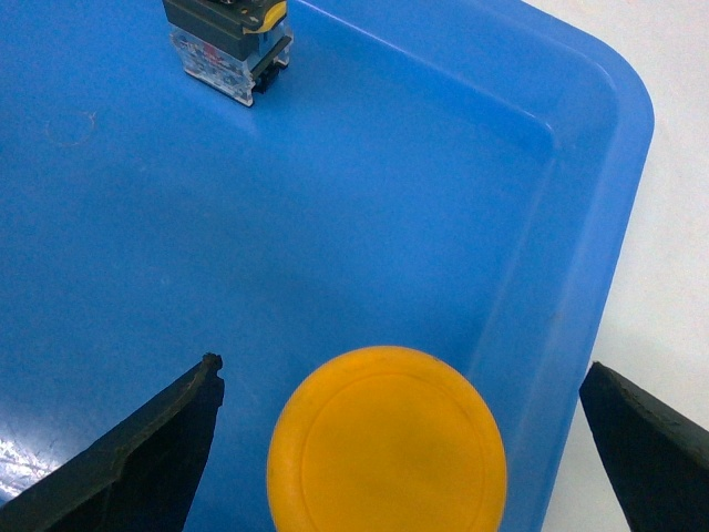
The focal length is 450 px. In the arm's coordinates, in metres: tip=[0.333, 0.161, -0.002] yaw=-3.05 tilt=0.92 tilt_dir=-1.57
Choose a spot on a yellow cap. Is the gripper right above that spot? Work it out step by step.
Yellow cap: at (388, 443)
Spot straight below the gripper: (400, 379)
Offset right in the image ≈ -0.007 m
Offset up in the image ≈ -0.014 m
Image right, in the arm's axes = (cos(yaw), sin(yaw)) = (cos(-3.05), sin(-3.05)) = (-0.996, -0.091)
Image up, in the arm's axes = (-sin(yaw), cos(yaw)) = (0.091, -0.996)
Move = offset right × image right + offset up × image up = -0.007 × (-0.996, -0.091) + (-0.014) × (0.091, -0.996) = (0.006, 0.015) m
Goal = tip + move = (0.333, 0.161) + (0.006, 0.015) = (0.339, 0.176) m
Length of the move = √(0.006² + 0.015²) = 0.016 m
Lined up (within 0.02 m)? 0.016 < 0.02, so yes
